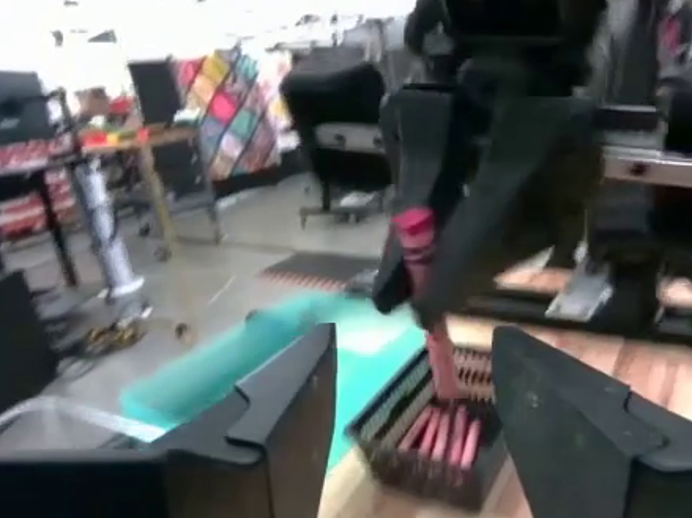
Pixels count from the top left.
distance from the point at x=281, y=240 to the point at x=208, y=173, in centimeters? About 109.9 cm.
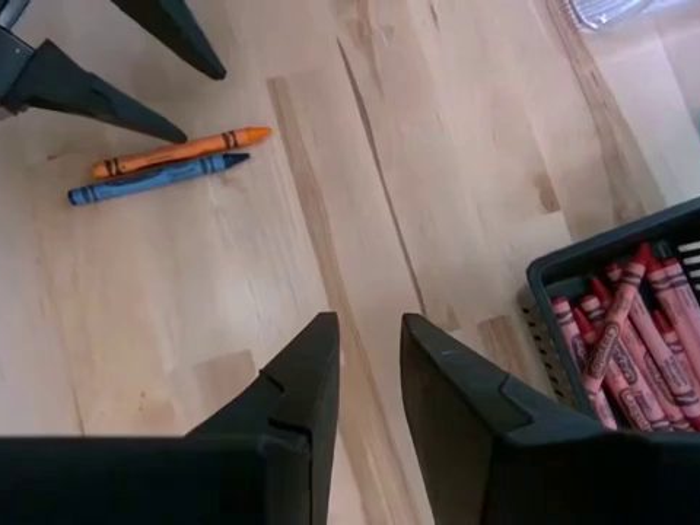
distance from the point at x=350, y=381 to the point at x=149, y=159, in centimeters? About 15.0 cm.
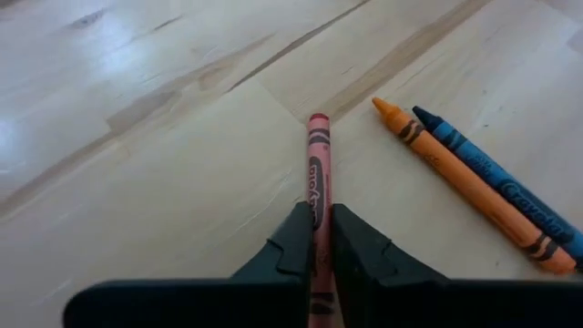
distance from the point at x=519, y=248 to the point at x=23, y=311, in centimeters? About 16.3 cm.
